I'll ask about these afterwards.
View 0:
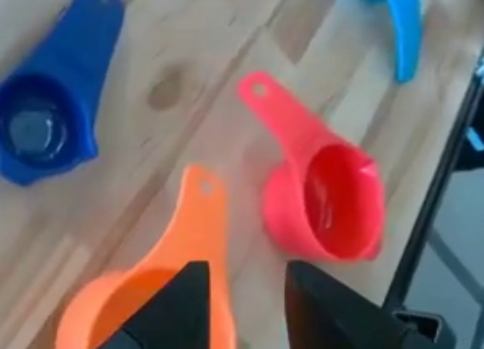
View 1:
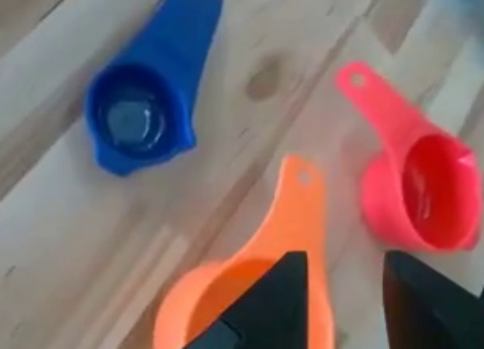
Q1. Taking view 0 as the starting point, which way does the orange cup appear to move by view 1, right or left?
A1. right

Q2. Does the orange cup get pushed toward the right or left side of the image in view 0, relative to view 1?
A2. left

